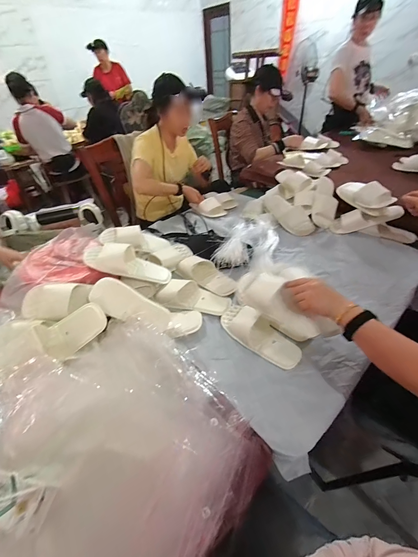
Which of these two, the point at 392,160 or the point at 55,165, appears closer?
the point at 392,160

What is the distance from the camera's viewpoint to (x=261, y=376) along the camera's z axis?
0.623m

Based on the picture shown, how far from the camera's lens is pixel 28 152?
7.204ft

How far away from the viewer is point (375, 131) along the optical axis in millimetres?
1372

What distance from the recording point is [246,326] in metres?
0.688

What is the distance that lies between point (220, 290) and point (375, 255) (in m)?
0.565

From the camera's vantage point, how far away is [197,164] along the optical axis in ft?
4.185

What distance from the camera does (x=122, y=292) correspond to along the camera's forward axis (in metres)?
0.693

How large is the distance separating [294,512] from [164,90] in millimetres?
1402

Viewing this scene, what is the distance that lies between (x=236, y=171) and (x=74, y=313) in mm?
1431

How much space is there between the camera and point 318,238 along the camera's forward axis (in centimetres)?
98.3

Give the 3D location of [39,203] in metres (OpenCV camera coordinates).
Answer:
(-1.498, -0.660, 2.276)

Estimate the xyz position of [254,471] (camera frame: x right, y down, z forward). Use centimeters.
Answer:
(8.4, 35.3, 47.2)

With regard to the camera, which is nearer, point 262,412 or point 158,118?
point 262,412

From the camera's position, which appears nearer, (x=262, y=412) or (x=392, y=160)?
(x=262, y=412)

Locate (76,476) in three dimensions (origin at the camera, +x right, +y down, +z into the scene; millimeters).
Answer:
(-228, 341, 442)

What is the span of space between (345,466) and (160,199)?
1342 millimetres

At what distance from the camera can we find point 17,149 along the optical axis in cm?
212.3

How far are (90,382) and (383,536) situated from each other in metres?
1.039

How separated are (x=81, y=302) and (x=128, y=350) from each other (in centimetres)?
22.6

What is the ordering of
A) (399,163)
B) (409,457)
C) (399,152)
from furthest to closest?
(399,152), (399,163), (409,457)

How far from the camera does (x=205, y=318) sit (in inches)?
29.12

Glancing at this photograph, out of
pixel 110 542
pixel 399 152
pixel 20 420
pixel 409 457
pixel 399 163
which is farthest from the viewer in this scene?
pixel 399 152
